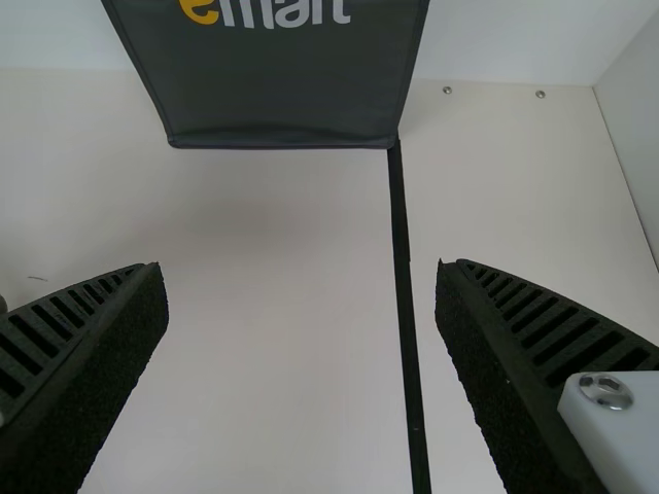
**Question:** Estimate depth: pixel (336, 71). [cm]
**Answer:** About 41.7 centimeters.

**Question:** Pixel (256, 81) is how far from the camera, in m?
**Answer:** It's about 0.425 meters away.

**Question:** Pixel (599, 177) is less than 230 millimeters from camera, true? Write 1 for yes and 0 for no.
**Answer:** 0

